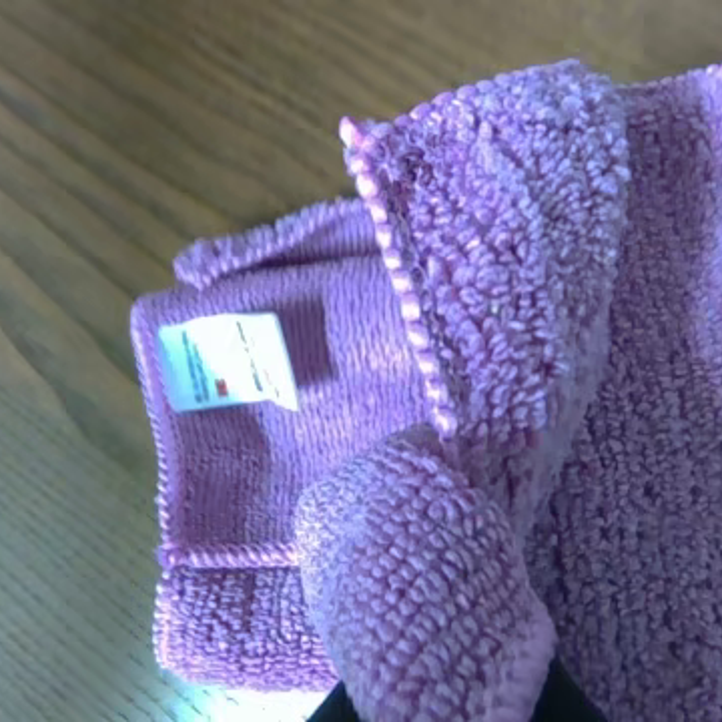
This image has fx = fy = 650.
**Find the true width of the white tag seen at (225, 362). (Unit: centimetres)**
2.0 centimeters

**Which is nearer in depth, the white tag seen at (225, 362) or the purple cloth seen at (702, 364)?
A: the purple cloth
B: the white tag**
A

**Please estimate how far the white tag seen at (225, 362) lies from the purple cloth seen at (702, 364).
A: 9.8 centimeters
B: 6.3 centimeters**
A

